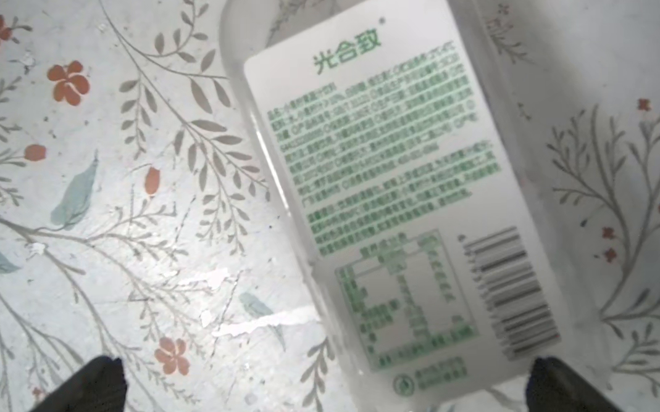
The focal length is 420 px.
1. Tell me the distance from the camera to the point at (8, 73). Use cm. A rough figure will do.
16 cm
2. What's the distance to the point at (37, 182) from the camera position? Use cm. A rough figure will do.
16 cm
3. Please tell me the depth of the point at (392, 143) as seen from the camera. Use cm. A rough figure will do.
10 cm
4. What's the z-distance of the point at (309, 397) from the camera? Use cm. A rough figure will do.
16 cm
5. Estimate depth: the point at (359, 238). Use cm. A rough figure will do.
11 cm
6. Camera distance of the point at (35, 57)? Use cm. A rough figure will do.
15 cm
